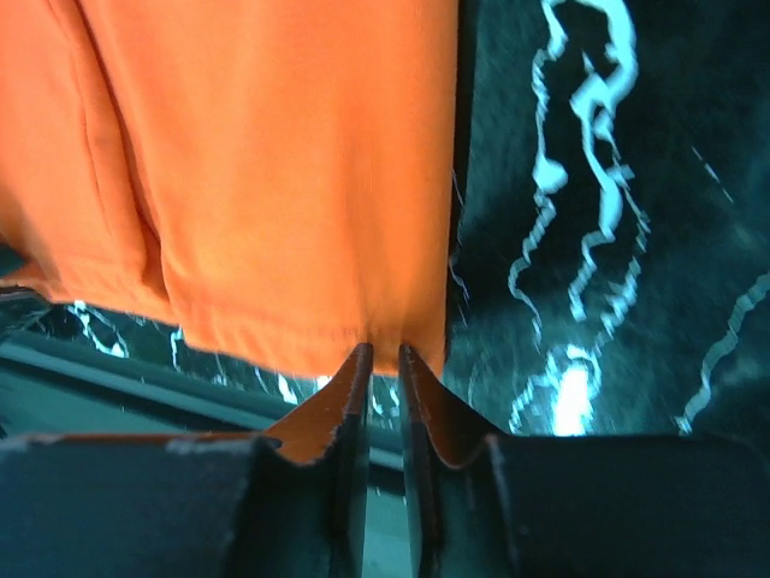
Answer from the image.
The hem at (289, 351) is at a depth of six inches.
